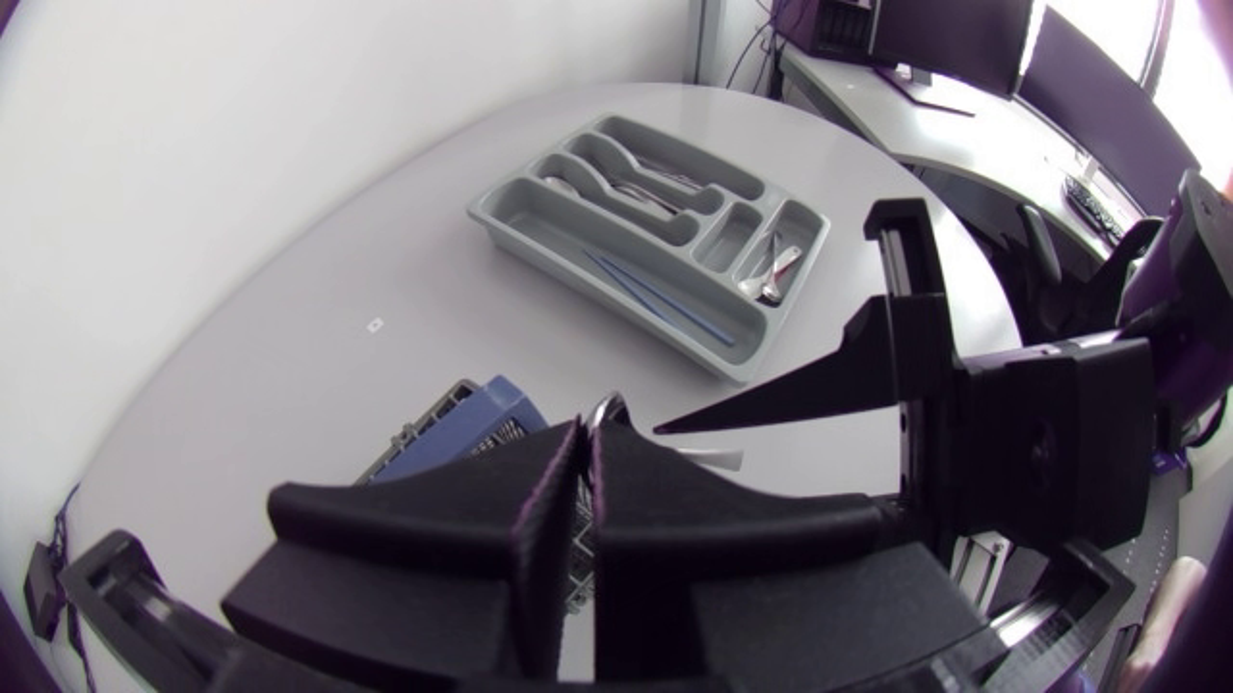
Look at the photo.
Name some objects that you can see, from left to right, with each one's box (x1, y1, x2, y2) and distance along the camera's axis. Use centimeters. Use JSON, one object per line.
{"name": "white desk", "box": [69, 85, 1019, 622], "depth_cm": 41.5}
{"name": "gray cutlery tray", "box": [468, 116, 830, 385], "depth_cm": 52.0}

